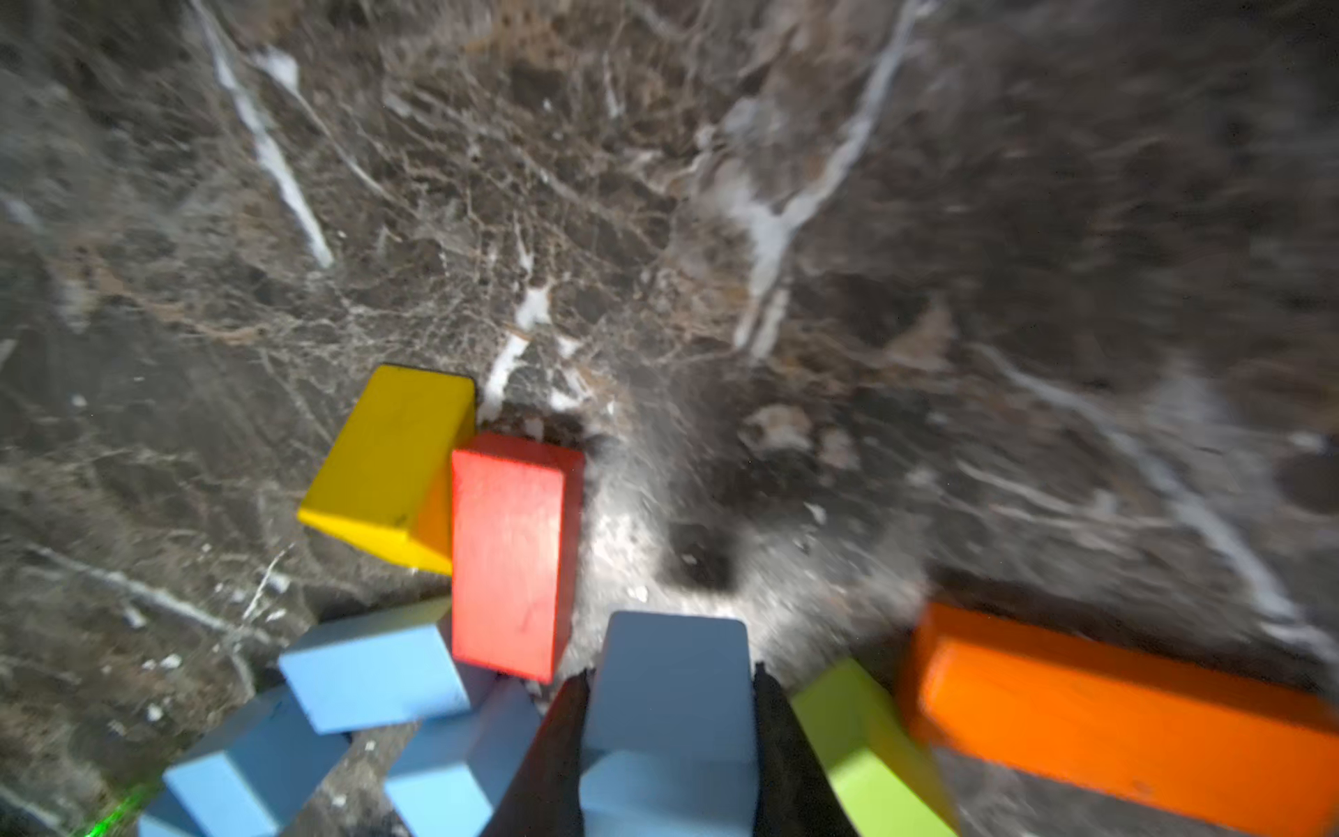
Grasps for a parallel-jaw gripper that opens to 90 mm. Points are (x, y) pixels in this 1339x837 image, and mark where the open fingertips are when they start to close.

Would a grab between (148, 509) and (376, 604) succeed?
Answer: No

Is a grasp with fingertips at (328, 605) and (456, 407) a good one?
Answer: No

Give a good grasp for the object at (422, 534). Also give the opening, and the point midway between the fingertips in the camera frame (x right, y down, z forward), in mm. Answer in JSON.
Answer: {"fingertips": [[303, 462], [470, 536]], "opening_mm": 47, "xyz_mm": [-70, 16, 118]}

